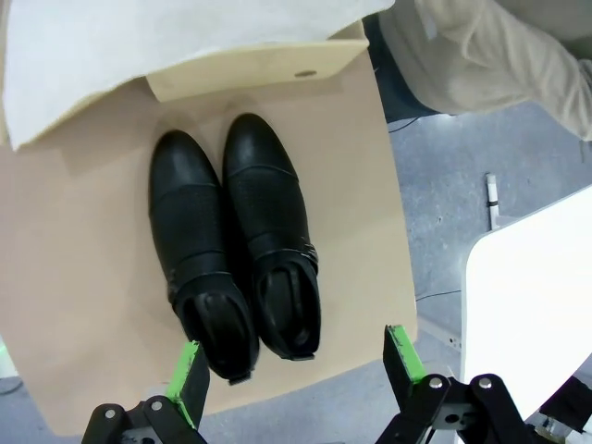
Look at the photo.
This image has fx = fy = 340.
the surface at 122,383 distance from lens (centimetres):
37.6
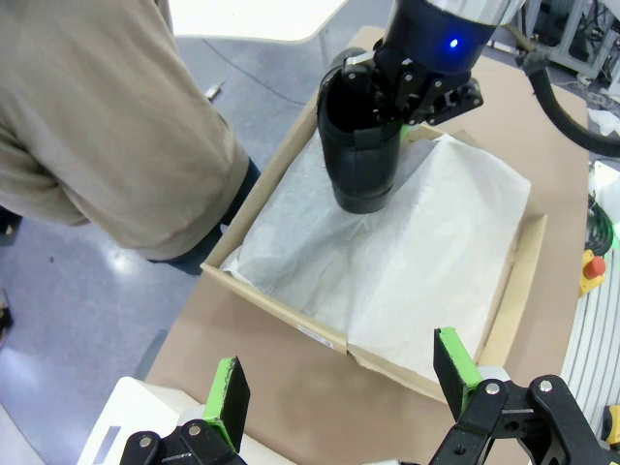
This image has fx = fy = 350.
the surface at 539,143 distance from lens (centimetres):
58.8
